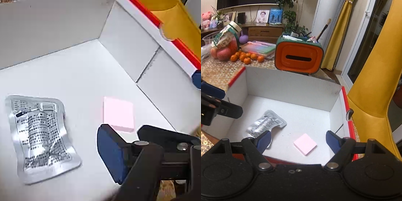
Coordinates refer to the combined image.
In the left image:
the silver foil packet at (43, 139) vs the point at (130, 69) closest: silver foil packet at (43, 139)
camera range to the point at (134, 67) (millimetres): 406
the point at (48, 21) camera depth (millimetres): 331
